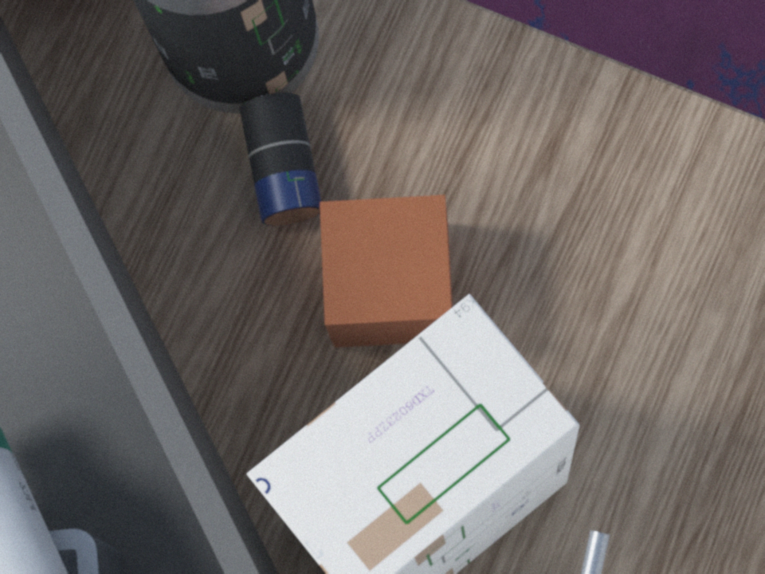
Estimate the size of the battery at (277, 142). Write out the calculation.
Real size ≈ 5.4 cm
Endpoints: (268, 94), (293, 223)
Apparent size = sqrt((293 - 268)^2 + (223 - 94)^2) = 131 px
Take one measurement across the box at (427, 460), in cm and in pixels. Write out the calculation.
Real size ≈ 9.7 cm
Endpoints: (311, 555), (536, 374)
Apparent size = sqrt((536 - 311)^2 + (555 - 374)^2) = 289 px
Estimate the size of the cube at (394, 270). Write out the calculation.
Real size ≈ 5.0 cm
Endpoints: (323, 274), (449, 267)
Apparent size = sqrt((449 - 323)^2 + (274 - 267)^2) = 126 px
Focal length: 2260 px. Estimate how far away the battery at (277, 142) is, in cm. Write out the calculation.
Distance from the camera = focal length * real size / apparent size = 2260 * 5.4 / 131 = 93.2 cm
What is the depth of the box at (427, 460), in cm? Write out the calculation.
Distance from the camera = focal length * real size / apparent size = 2260 * 9.7 / 289 = 75.9 cm
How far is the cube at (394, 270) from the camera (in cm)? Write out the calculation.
Distance from the camera = focal length * real size / apparent size = 2260 * 5.0 / 126 = 89.7 cm
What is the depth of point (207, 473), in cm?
80.7
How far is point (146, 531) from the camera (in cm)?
92.2
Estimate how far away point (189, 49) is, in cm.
87.8
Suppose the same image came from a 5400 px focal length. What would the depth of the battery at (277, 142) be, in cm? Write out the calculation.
Distance from the camera = focal length * real size / apparent size = 5400 * 5.4 / 131 = 222.6 cm
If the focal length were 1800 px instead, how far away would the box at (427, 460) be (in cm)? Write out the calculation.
Distance from the camera = focal length * real size / apparent size = 1800 * 9.7 / 289 = 60.4 cm
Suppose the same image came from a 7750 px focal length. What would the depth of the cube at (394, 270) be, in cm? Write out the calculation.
Distance from the camera = focal length * real size / apparent size = 7750 * 5.0 / 126 = 307.5 cm
